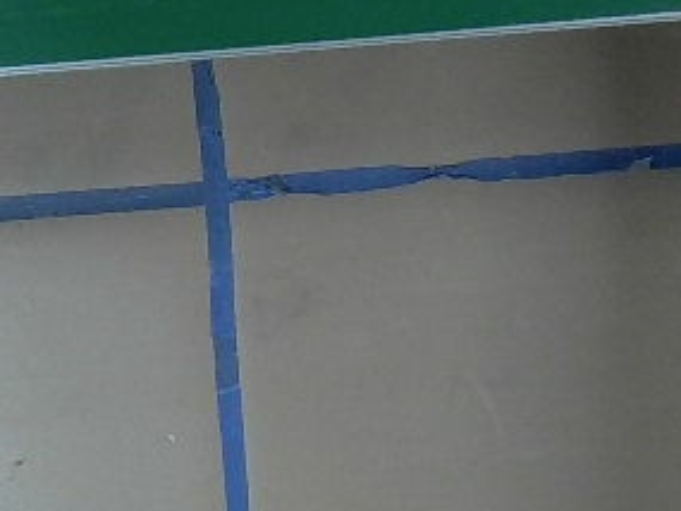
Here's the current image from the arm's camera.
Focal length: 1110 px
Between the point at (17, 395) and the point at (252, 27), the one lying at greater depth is the point at (17, 395).
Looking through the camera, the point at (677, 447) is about 50.1 centimeters away.
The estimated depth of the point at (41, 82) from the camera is 45.8 centimeters.
